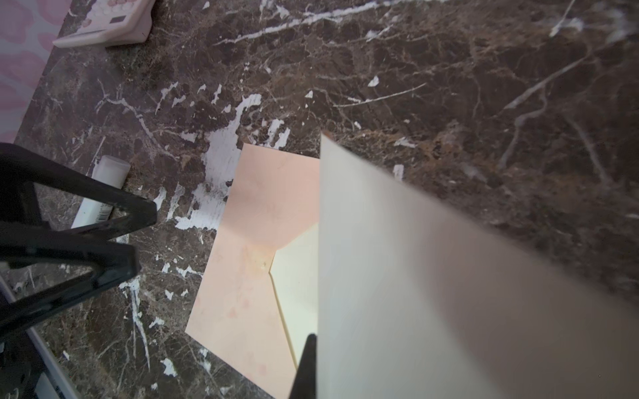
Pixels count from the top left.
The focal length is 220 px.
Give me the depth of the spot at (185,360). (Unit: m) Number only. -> 0.188
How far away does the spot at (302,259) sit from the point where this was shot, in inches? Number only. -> 6.5
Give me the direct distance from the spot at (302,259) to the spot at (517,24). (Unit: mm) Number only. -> 199
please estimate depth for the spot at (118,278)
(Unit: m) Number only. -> 0.106
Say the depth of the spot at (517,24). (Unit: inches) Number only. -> 5.5
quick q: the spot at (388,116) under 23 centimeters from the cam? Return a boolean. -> True
